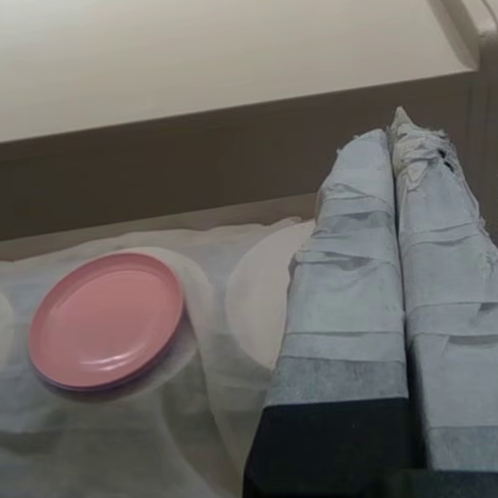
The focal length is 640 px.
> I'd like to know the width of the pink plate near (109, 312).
~19.5 cm
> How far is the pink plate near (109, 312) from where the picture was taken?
~82.1 cm
